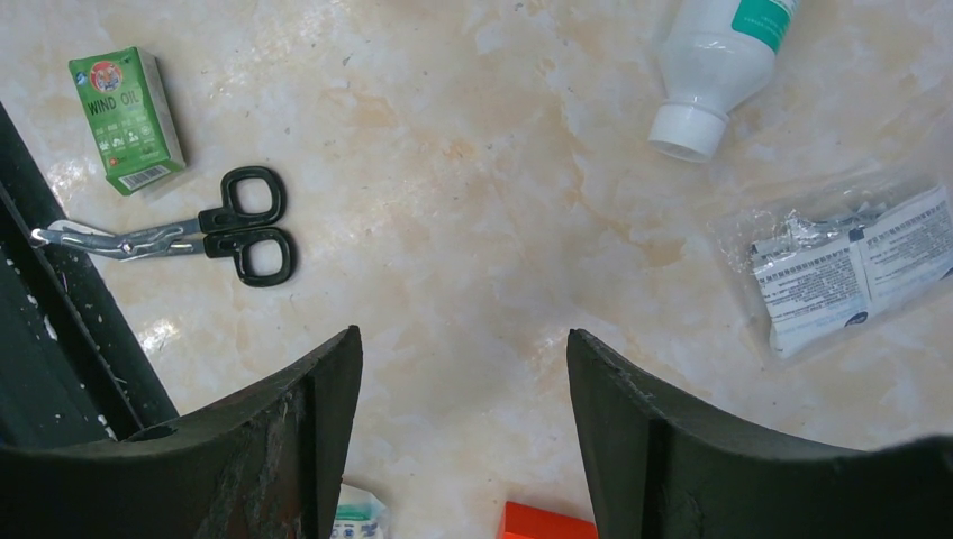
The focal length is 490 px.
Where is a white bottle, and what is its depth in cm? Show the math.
Pixel: (723, 44)
Endpoints: (661, 50), (762, 88)
Size in pixels = sqrt((762 - 661)^2 + (88 - 50)^2) = 108 px
True size ≈ 4.4 cm
Distance = focal length * true size / size in pixels = 490 * 4.4 / 108 = 20.0 cm
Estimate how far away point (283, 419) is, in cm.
8.6
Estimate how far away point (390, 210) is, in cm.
24.9
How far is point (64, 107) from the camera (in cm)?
25.5
